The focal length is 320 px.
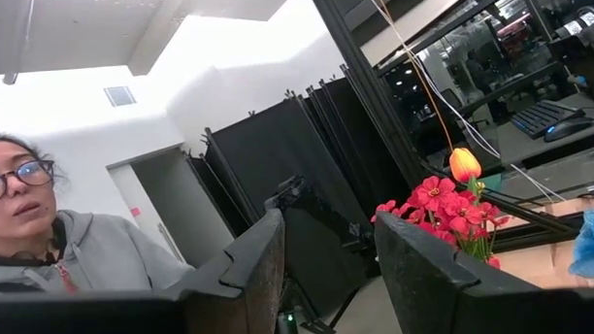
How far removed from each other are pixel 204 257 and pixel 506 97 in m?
3.728

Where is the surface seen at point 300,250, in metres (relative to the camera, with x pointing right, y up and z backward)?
(0.030, -0.690, -2.592)

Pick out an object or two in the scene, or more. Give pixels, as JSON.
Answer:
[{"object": "person", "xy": [55, 247]}]

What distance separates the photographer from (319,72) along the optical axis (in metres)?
3.229

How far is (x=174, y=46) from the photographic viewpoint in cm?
362.4

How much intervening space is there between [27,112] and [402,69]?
3794mm

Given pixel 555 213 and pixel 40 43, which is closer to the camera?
pixel 555 213

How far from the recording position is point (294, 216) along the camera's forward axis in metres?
2.619

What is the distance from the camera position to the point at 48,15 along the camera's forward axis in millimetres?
2584

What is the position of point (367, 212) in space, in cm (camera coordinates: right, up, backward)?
(64.8, -41.4, -288.0)

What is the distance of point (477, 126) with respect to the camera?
3.319m

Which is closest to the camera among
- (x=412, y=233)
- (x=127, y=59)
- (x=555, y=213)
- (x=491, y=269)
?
(x=491, y=269)

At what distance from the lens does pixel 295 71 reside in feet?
10.797

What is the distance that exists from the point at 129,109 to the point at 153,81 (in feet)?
1.521

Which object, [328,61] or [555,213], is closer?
[555,213]

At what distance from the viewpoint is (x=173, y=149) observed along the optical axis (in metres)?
3.641

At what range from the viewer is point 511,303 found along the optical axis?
0.150ft

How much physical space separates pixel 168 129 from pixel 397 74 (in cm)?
273.8
